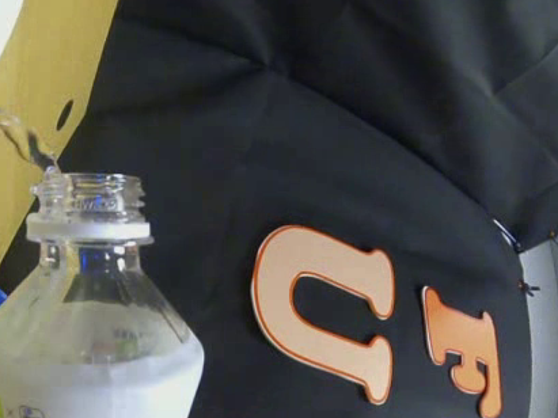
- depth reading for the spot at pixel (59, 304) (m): 0.073
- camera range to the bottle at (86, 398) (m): 0.062
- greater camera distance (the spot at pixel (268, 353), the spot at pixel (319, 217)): spot at pixel (319, 217)
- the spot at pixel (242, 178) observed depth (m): 0.660
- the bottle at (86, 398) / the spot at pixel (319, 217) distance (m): 0.638
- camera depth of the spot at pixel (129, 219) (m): 0.082
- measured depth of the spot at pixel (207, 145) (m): 0.660
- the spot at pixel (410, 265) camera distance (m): 0.783
